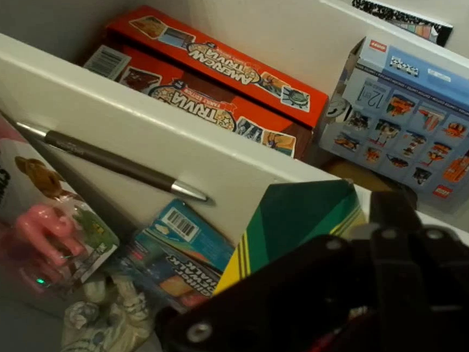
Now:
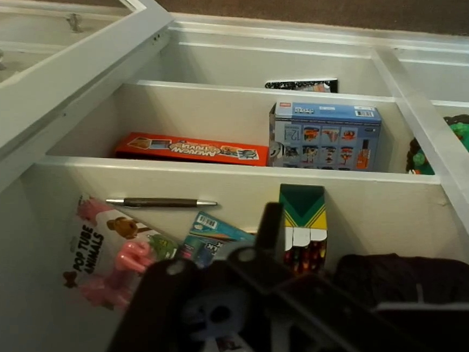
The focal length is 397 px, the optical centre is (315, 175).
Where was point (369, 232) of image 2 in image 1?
hidden
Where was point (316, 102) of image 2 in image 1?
[425, 59]
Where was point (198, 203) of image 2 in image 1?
[174, 186]
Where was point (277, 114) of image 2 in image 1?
[362, 58]
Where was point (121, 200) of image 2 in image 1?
[42, 133]
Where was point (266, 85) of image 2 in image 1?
[354, 1]
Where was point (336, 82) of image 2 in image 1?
[449, 32]
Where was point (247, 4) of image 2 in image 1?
out of view
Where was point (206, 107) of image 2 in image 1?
[260, 6]
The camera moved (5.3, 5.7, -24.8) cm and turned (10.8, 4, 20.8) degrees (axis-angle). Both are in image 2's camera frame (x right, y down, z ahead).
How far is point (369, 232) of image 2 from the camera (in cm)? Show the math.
In image 1: hidden, so can't triangulate
Depth by eye: about 54.4 cm
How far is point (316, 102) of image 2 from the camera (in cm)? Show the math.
In image 1: (425, 59)
Lens distortion: small
With the camera's turn undone = (425, 59) rotated by (-10.8, -4, -20.8) degrees = (360, 112)
Shift in x = 360 - 316 = 44 px
Pixels from centre = 360 - 315 = 45 px
Depth = (focal length * move right - pixels from centre * move ahead) / shift = (397 * 5.3 - 45 * (-24.8)) / 44 = (2104.1 - (-1116)) / 44 = 3220.1 / 44 = 73.2 cm
